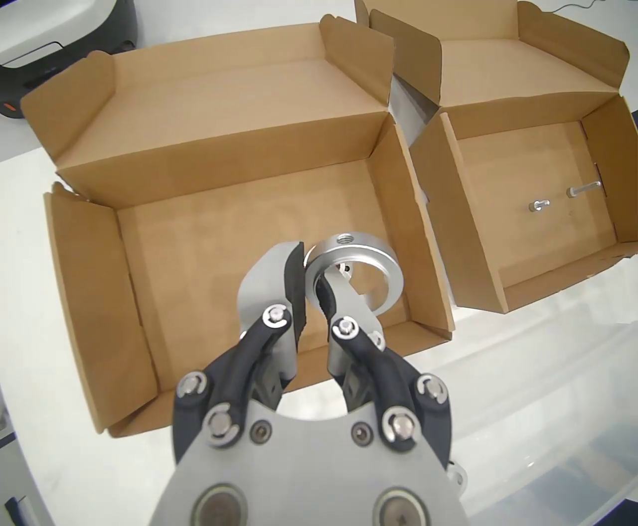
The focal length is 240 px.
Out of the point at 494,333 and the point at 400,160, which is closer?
the point at 400,160

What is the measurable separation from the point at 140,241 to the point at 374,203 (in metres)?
0.266

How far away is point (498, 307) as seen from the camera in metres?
0.226

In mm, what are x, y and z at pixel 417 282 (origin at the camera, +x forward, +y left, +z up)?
(247, -111, -17)

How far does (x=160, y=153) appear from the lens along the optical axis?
205 mm

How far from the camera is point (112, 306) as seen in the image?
0.713 feet

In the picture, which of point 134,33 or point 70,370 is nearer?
point 70,370

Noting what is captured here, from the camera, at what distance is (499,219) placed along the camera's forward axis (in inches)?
11.85

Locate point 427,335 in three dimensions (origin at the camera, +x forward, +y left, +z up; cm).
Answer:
(23.6, -11.6, -6.9)

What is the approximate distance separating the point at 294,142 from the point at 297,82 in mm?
105

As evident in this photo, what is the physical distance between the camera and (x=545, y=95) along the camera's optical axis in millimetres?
247

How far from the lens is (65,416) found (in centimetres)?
23.3

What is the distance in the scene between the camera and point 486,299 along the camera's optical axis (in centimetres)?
23.7

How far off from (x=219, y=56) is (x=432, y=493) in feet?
1.598

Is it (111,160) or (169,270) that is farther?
(169,270)

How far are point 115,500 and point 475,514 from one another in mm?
446

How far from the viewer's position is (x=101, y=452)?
23.6cm
